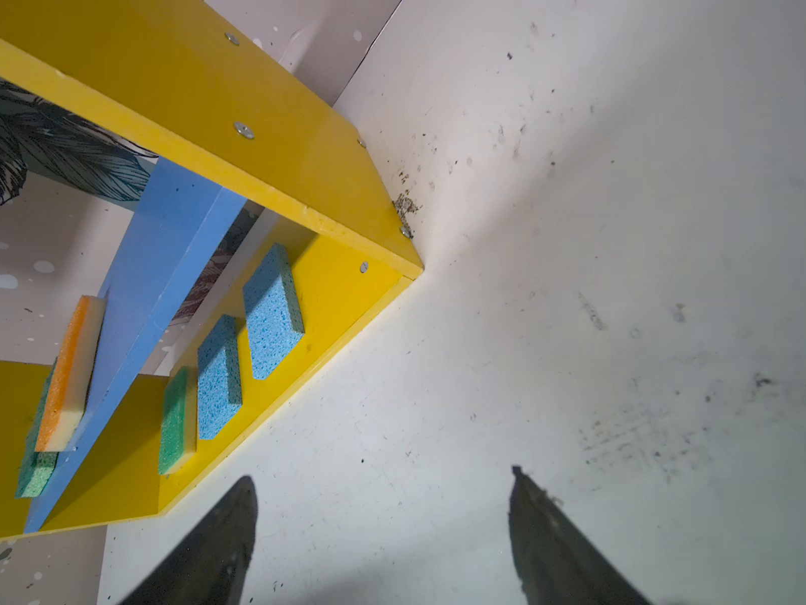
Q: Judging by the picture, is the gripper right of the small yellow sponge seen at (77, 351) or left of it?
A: Right
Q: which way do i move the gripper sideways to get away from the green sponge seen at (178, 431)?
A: Right
